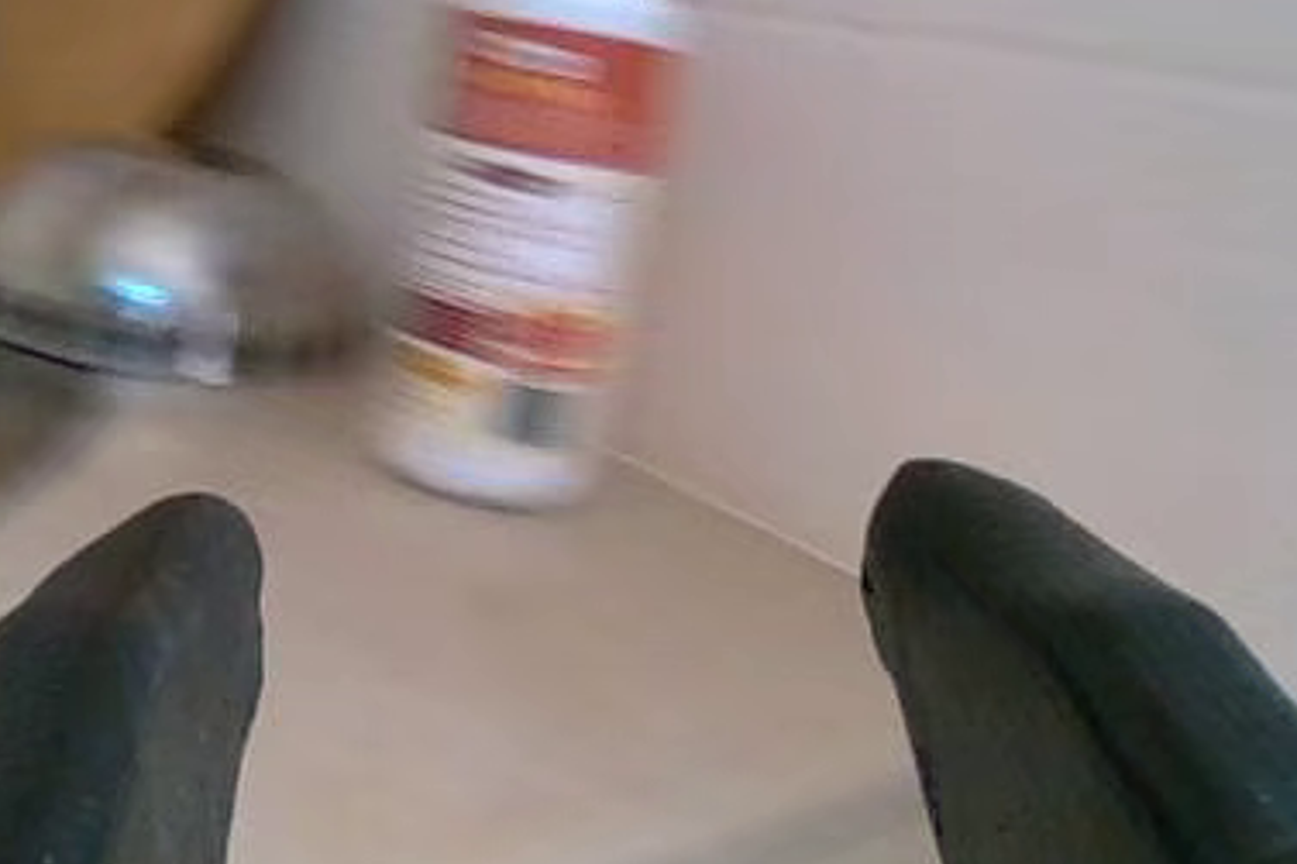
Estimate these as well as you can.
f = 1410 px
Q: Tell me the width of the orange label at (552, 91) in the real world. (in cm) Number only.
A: 2.7
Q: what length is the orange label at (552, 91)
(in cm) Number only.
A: 4.8
